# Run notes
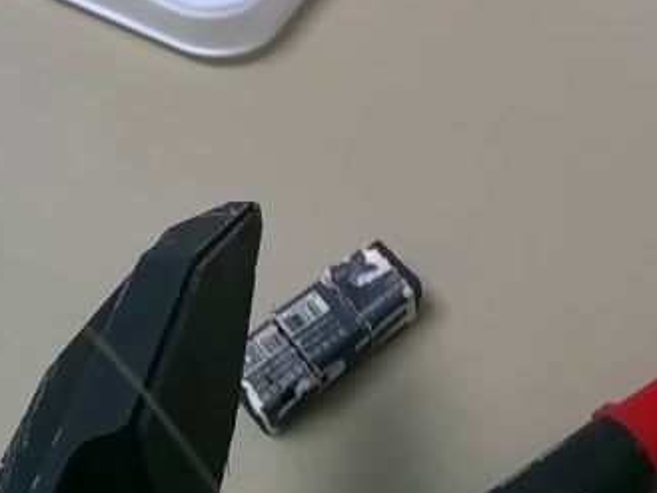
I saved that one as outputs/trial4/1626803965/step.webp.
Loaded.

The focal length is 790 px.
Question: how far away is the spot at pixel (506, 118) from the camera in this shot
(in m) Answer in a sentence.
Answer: Its depth is about 0.198 m.

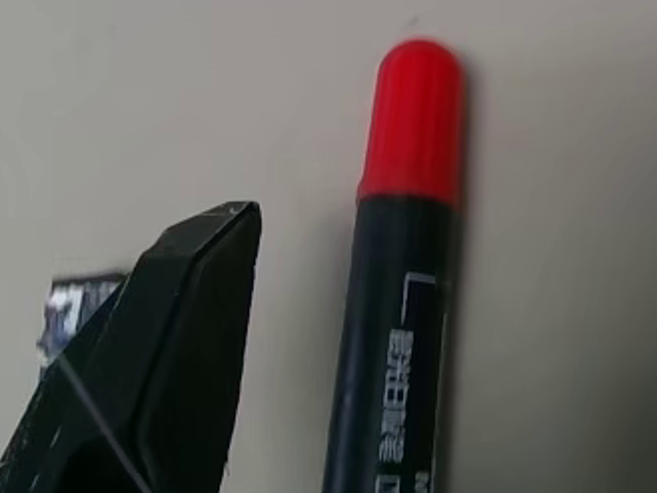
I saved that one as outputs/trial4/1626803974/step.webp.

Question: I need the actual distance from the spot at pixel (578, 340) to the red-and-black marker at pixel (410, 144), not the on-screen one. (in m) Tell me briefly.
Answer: Estimated: 0.048 m.

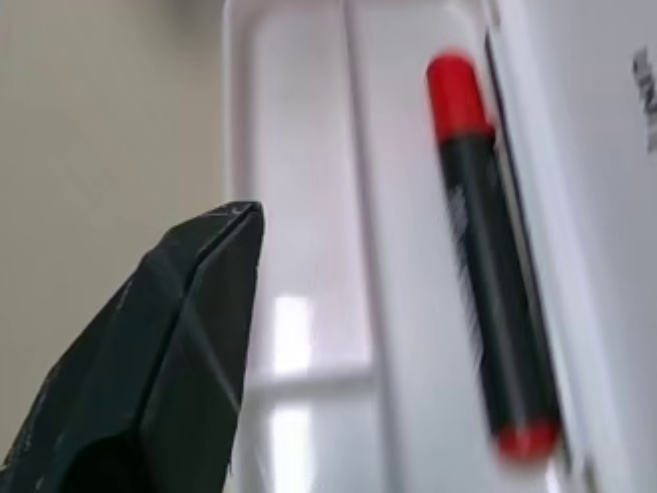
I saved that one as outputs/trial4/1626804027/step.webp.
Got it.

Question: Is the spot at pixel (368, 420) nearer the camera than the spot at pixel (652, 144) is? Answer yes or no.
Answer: No

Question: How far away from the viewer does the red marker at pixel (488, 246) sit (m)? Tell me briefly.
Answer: Looks like 0.211 m.

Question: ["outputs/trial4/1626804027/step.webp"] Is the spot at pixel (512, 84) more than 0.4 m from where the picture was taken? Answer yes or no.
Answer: No

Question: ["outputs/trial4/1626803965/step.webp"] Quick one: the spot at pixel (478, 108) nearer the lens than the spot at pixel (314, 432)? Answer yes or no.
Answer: No

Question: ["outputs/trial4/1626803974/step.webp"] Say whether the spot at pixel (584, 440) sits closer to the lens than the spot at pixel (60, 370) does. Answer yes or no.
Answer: No

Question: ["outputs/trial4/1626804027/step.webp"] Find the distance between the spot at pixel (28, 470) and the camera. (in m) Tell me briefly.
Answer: Close to 0.078 m.

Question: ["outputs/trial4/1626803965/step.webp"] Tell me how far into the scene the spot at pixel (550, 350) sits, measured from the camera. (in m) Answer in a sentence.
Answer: I'd estimate 0.170 m.

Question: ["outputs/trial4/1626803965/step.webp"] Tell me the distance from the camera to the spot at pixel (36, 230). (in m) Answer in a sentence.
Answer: The depth is 0.190 m.

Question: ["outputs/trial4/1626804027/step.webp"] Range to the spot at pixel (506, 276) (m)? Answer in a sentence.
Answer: The depth is 0.208 m.

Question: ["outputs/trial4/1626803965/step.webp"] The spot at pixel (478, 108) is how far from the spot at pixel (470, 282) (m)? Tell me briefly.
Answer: approx 0.049 m

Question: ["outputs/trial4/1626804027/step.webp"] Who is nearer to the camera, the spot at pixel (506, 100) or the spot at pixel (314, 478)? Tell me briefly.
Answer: The spot at pixel (314, 478).

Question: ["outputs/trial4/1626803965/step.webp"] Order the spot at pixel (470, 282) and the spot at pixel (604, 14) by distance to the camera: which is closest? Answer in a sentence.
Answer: The closer one is the spot at pixel (470, 282).

